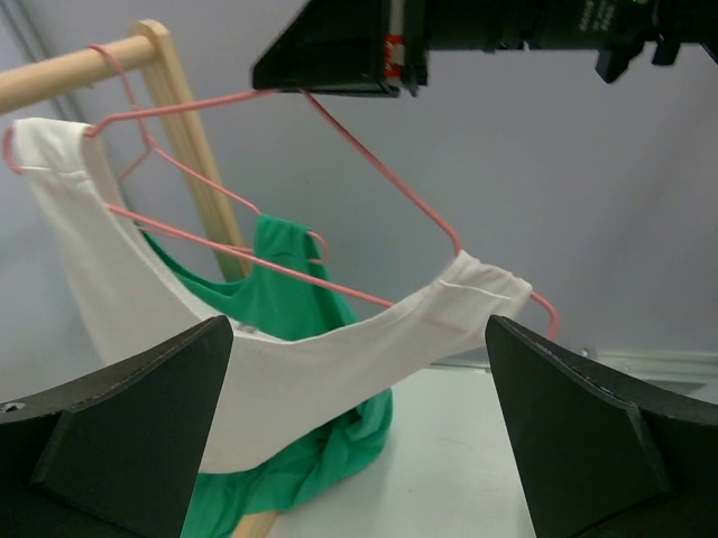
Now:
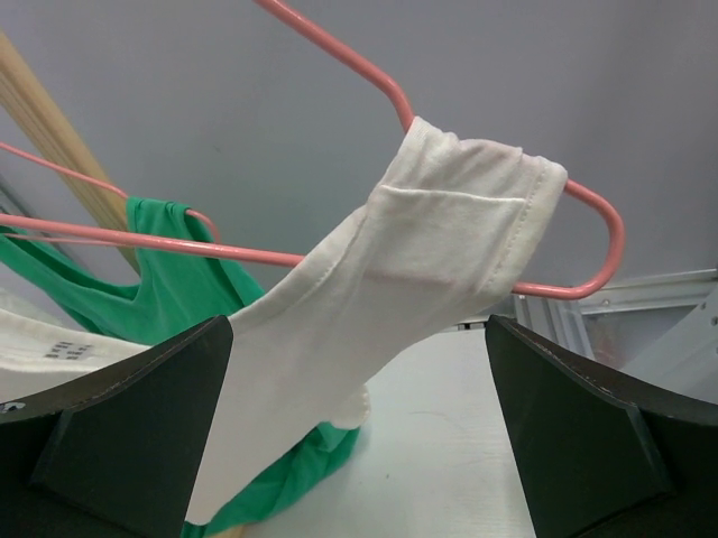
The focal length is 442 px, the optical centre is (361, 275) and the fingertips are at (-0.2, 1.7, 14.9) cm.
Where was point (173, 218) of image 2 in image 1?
[295, 235]
